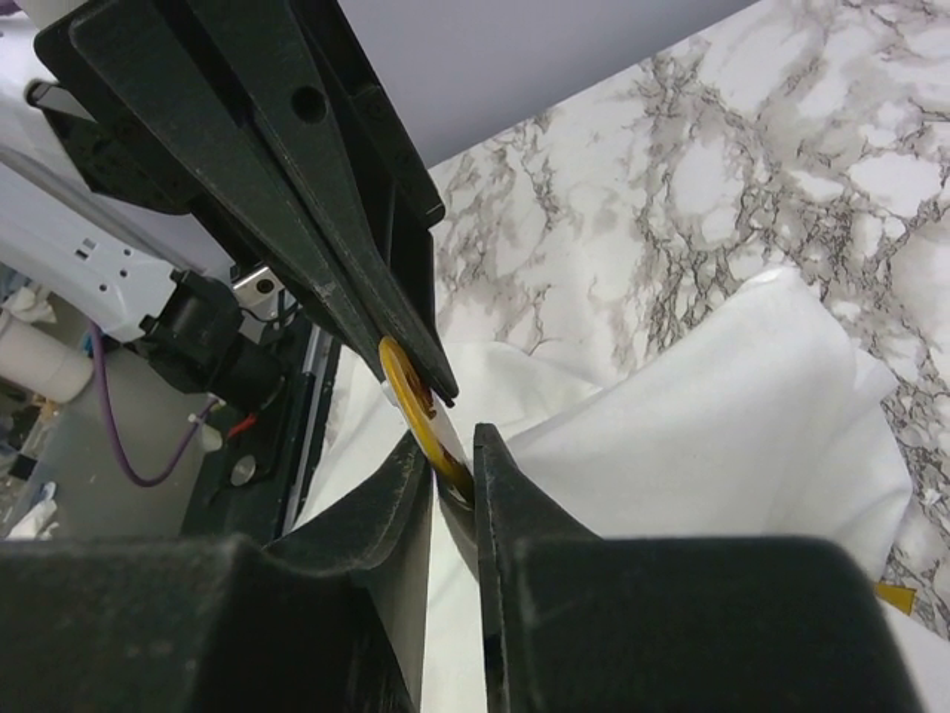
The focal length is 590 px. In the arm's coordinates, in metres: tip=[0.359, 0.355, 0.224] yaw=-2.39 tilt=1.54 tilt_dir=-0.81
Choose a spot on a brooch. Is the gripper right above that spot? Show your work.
Brooch: at (413, 392)
Where the gripper would land: (455, 436)
Error right in the image ≈ 0.001 m
Error up in the image ≈ 0.002 m
Image right, in the arm's axes = (cos(yaw), sin(yaw)) = (cos(-2.39), sin(-2.39)) = (-0.731, -0.683)
Image up, in the arm's axes = (-sin(yaw), cos(yaw)) = (0.683, -0.731)
Move = error right × image right + error up × image up = 0.001 × (-0.731, -0.683) + 0.002 × (0.683, -0.731) = (0.001, -0.002) m
Target = tip + move = (0.359, 0.355) + (0.001, -0.002) = (0.360, 0.353) m
Distance to move = √(0.001² + (-0.002)²) = 0.002 m
Lined up (within 0.02 m)? 0.002 < 0.02, so yes
